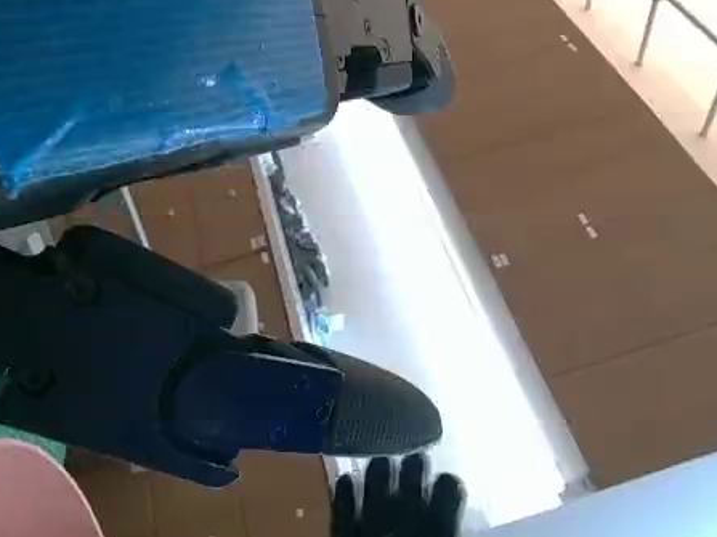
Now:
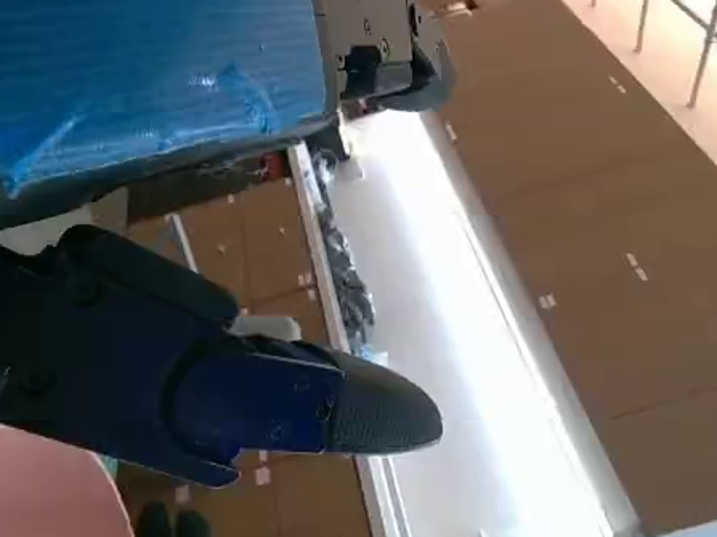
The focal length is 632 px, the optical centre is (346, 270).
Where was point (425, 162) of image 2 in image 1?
[378, 121]
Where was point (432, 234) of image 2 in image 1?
[385, 195]
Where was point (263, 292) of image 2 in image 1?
[215, 256]
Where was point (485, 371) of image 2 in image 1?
[440, 330]
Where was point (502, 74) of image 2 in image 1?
[454, 31]
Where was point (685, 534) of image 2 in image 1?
[636, 484]
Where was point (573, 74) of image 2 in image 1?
[525, 31]
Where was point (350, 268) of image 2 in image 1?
[303, 230]
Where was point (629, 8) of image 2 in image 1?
out of view
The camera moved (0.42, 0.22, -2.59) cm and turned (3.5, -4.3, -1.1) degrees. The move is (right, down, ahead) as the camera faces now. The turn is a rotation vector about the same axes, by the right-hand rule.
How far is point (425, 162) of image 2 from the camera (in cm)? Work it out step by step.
Match in image 1: (378, 121)
Lens distortion: small
Without the rotation = (378, 121) rotated by (-3.5, 4.3, 1.1) degrees = (428, 161)
Parallax in x = 428 - 425 = 3 px, too small to triangulate
Depth ≈ 326.9 cm
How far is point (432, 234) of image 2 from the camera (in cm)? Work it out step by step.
Match in image 1: (385, 195)
Lens distortion: small
Without the rotation = (385, 195) rotated by (-3.5, 4.3, 1.1) degrees = (434, 235)
Parallax in x = 434 - 432 = 2 px, too small to triangulate
Depth ≈ 292.6 cm
